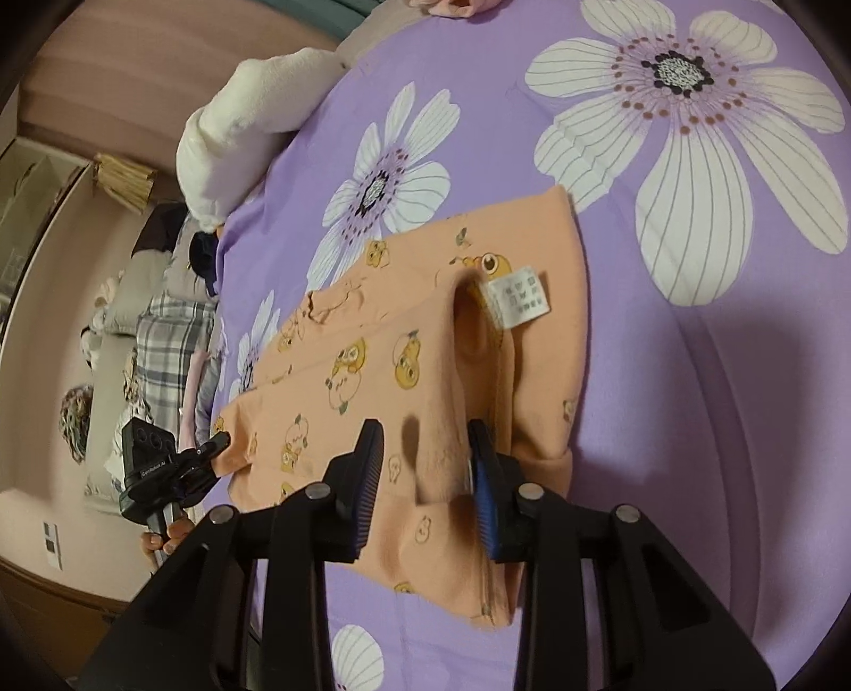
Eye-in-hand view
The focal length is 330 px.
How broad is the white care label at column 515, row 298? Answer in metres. roughly 0.024 metres
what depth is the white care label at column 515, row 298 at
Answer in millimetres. roughly 132 millimetres
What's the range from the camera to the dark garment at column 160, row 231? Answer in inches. roughly 42.8 inches
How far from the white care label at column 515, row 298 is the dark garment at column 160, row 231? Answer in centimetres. roughly 169.0 centimetres
